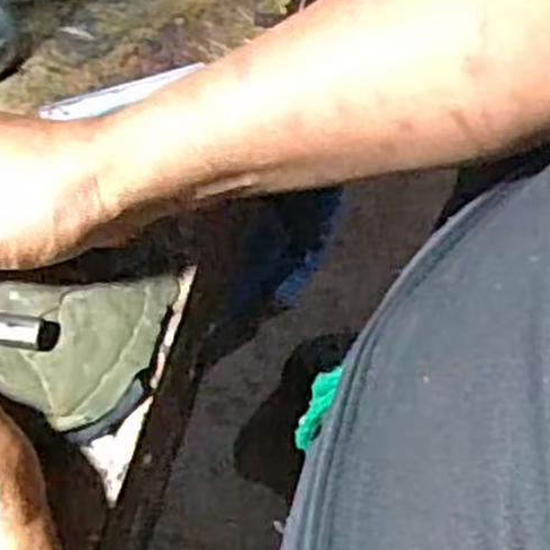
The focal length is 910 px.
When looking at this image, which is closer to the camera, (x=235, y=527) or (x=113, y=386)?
(x=113, y=386)

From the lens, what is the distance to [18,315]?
41.5 cm

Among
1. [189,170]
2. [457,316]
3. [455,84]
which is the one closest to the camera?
[457,316]

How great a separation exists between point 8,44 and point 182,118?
19.1 cm

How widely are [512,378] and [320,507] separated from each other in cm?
11.3

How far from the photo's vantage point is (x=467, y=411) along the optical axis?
272 millimetres

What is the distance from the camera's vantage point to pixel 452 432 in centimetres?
27.4

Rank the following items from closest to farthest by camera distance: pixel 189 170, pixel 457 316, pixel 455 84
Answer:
pixel 457 316
pixel 455 84
pixel 189 170

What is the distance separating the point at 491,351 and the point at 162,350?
181 mm

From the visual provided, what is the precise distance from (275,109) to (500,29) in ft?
0.29

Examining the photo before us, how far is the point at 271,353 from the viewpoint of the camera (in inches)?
39.86

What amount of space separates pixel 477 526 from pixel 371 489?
0.06 meters

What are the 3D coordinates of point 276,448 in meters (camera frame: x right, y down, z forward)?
(0.002, 0.179, 0.948)

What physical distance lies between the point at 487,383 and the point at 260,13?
1.056ft

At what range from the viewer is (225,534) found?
2.974 ft

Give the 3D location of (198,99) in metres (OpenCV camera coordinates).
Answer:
(-0.031, -0.071, 0.365)

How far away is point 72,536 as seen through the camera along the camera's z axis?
37.1 cm

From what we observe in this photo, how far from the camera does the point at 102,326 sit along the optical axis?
41.3cm

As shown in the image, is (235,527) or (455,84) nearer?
(455,84)

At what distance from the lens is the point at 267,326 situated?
3.328ft

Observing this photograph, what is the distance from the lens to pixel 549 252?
0.924ft

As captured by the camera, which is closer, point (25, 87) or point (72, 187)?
point (72, 187)

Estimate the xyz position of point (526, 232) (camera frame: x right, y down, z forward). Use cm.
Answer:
(8.3, -1.4, 30.0)
